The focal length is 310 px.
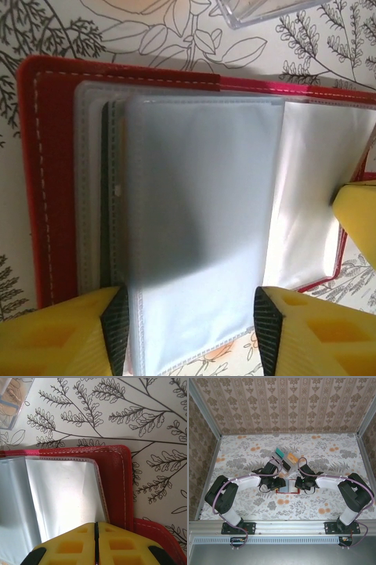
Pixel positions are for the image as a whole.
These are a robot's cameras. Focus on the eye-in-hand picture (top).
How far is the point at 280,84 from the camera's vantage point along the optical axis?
4.31 inches

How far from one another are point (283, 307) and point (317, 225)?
0.086 meters

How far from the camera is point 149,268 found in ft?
0.295

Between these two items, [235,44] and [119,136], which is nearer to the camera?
[119,136]

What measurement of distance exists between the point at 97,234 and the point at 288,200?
0.081 metres

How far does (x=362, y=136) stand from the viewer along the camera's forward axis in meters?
0.146

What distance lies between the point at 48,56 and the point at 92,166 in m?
0.027

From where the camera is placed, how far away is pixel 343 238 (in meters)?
0.173

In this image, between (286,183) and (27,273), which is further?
(286,183)

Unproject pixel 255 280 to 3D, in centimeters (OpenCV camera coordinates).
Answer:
(2.8, 3.8, 12.4)

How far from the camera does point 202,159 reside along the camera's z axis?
0.289 feet

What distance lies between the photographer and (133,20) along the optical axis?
0.270ft

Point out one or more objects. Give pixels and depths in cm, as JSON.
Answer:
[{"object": "pale cards", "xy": [201, 227], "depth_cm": 9.6}]

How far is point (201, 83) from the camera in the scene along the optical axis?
0.297ft

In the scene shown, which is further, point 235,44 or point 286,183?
point 286,183

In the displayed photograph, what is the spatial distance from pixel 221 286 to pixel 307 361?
5.6 centimetres

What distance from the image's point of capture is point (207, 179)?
0.301ft

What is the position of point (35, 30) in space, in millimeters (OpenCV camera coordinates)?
(-36, -37, 71)
